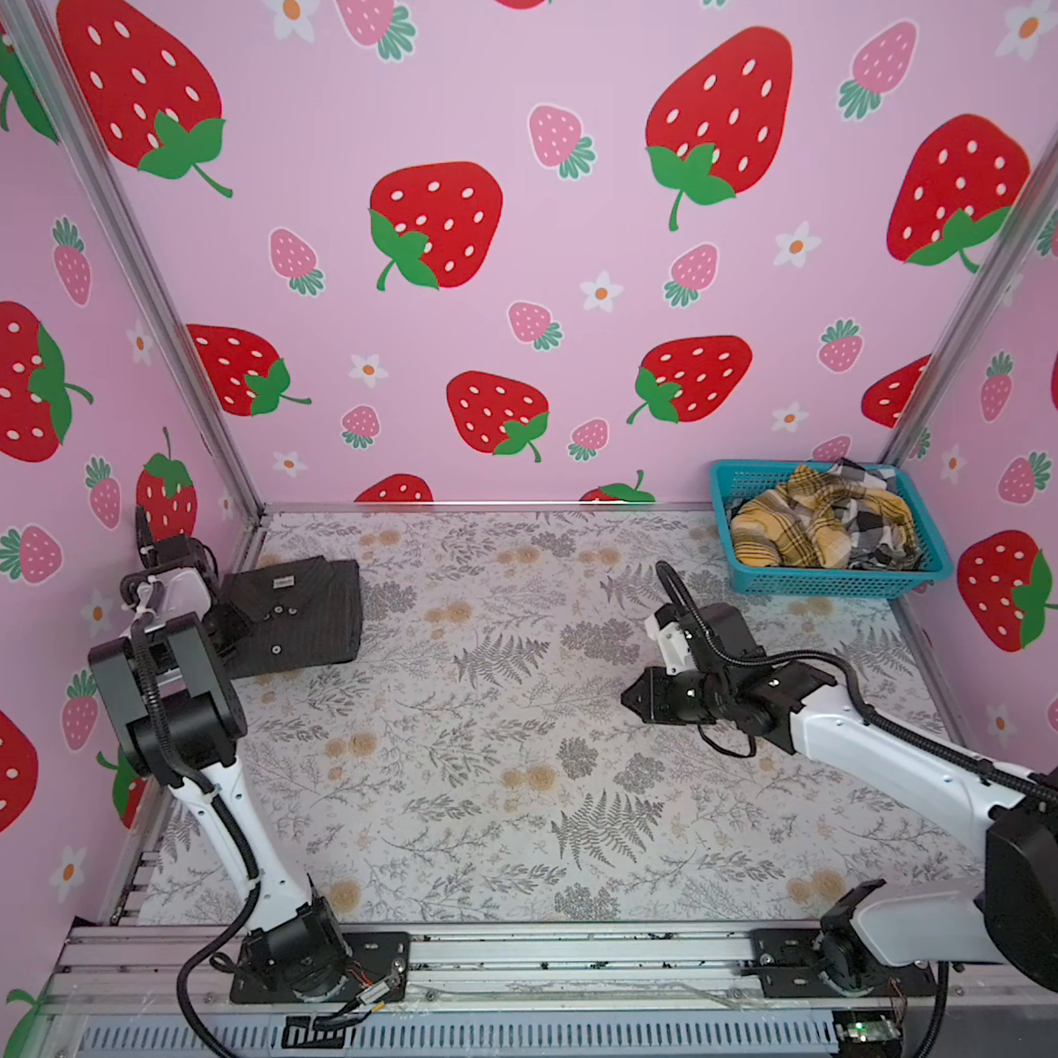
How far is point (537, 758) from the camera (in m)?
0.92
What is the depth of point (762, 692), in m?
0.62
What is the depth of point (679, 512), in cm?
123.8
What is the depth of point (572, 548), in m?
1.18
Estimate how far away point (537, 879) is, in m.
0.82
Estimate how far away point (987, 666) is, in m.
0.95
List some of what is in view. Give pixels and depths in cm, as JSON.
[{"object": "yellow plaid shirt", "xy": [793, 525], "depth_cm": 105.6}, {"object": "teal plastic basket", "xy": [755, 581], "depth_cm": 105.5}, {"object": "grey white plaid shirt", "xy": [875, 542], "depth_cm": 101.5}]
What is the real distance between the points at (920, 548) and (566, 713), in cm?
65.1
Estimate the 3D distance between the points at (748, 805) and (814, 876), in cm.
11.1
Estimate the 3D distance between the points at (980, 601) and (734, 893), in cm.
56.8
